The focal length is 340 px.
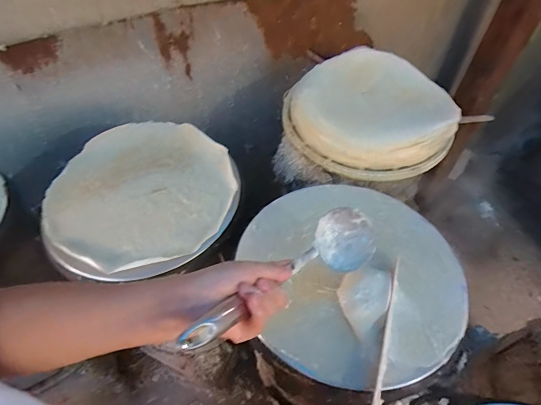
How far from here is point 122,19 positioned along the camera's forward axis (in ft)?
2.839

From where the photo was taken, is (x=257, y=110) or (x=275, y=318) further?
(x=257, y=110)

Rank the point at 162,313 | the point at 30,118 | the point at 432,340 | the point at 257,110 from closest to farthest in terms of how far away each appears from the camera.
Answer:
the point at 162,313
the point at 432,340
the point at 30,118
the point at 257,110

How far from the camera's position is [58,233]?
626 mm

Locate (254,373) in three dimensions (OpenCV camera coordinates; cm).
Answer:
(-5.9, 62.3, 123.8)

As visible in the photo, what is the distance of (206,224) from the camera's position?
2.072 ft

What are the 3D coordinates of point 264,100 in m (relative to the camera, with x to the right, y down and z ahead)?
(-0.021, -0.342, 1.135)

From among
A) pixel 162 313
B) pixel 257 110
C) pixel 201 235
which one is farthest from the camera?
pixel 257 110

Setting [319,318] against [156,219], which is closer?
[319,318]

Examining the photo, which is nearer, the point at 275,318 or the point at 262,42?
the point at 275,318

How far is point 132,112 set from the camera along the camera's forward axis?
1.037 m

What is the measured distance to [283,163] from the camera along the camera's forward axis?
0.831m

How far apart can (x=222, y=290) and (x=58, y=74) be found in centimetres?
86.8

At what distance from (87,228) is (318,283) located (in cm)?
43.3

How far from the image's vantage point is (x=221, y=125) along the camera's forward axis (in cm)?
115.3

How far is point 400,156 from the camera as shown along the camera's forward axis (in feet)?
2.370

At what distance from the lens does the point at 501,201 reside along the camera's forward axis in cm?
171.4

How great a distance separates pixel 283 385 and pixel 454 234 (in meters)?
1.394

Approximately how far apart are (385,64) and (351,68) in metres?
0.087

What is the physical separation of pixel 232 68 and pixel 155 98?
0.824ft

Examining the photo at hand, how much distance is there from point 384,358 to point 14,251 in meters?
0.747

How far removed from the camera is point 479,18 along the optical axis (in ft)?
4.030

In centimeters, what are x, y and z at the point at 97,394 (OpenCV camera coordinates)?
(-54.1, 60.0, 106.3)
